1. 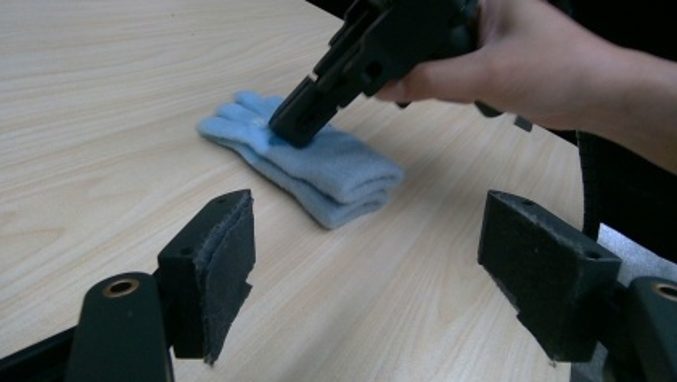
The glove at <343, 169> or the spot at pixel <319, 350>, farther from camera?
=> The glove at <343, 169>
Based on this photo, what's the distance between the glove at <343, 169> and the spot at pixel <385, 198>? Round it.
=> 4 centimetres
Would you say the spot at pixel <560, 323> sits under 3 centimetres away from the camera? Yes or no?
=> No
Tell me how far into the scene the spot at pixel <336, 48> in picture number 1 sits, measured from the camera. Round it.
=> 21 centimetres
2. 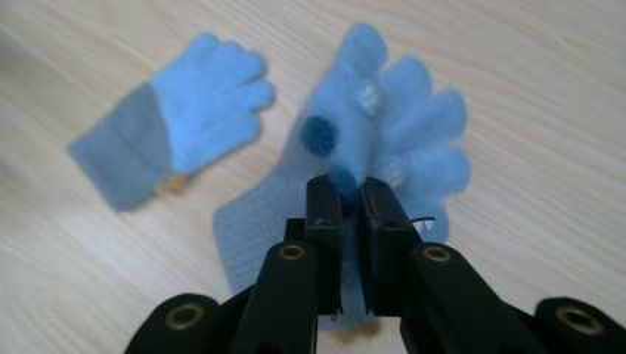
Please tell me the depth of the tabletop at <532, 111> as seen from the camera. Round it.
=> 23 centimetres
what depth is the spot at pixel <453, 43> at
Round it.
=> 24 centimetres
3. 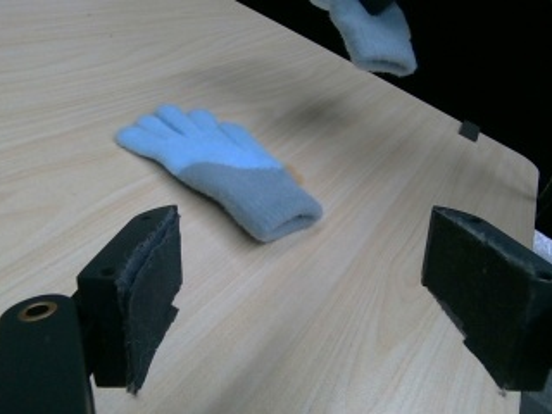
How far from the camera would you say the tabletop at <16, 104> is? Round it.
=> 23 centimetres
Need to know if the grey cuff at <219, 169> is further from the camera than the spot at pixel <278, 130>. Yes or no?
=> No
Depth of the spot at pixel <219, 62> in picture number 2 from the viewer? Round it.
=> 23 centimetres
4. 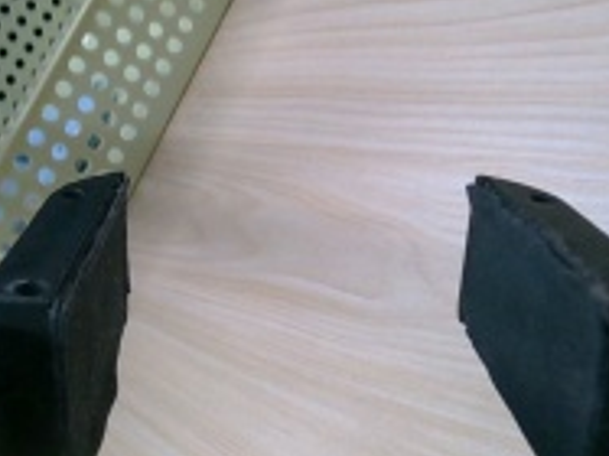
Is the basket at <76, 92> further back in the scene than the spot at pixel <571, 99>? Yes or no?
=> Yes
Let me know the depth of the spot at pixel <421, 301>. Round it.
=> 25 centimetres
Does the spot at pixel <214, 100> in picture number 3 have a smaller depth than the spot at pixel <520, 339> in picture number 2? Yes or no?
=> No
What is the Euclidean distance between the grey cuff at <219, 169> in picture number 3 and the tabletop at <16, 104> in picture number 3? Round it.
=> 14 centimetres
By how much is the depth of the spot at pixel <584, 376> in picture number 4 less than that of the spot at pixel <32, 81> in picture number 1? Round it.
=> 15 centimetres
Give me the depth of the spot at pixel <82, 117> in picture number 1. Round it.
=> 22 centimetres
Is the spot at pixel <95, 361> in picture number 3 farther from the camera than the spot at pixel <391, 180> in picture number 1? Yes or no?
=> No
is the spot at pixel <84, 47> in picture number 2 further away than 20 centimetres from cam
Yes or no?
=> Yes
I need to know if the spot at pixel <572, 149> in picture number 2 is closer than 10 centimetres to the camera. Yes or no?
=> No
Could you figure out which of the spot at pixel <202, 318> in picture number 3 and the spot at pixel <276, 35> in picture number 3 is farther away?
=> The spot at pixel <276, 35> in picture number 3
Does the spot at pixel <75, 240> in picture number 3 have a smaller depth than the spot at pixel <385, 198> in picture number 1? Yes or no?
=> Yes
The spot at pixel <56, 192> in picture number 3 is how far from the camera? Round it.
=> 19 centimetres
